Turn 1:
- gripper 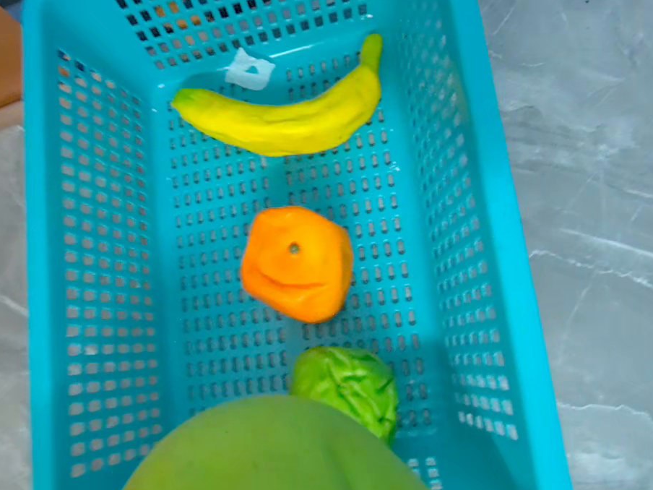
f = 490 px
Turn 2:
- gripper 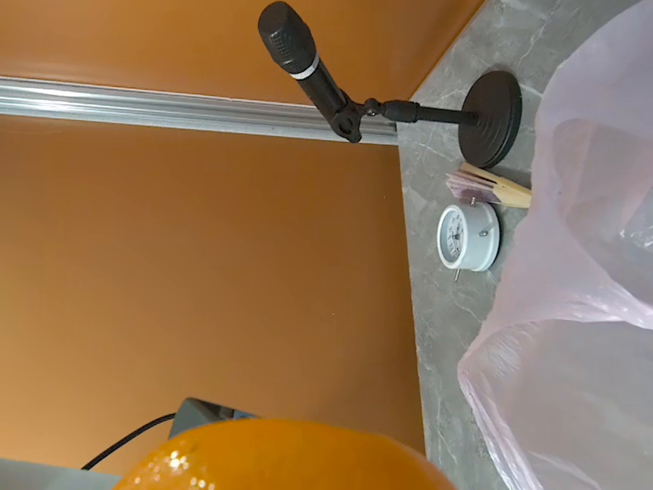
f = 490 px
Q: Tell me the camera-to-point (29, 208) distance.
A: 76.9 cm
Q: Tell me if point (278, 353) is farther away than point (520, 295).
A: yes
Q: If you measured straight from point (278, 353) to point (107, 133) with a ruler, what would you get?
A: 47.6 cm
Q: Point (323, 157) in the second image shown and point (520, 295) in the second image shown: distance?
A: 72.0 cm
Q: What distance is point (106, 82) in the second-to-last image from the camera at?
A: 34.7 cm
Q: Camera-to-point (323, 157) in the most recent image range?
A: 96.3 cm
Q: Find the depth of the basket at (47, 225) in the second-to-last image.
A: 27.1 cm
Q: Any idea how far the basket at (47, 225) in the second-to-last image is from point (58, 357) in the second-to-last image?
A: 7.2 cm
